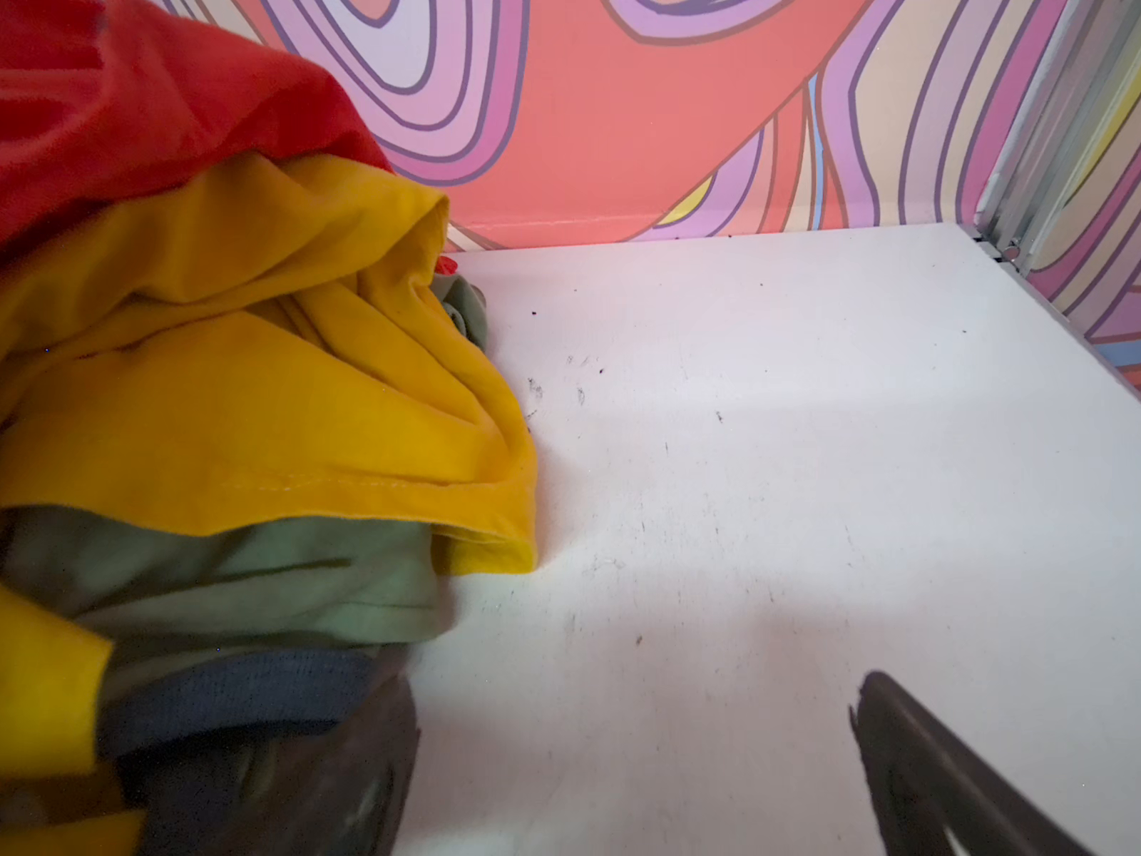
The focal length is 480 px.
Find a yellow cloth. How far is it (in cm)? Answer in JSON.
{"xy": [225, 369], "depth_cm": 13.0}
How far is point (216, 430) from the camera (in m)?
0.125
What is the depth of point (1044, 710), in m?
0.150
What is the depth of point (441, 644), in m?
0.175
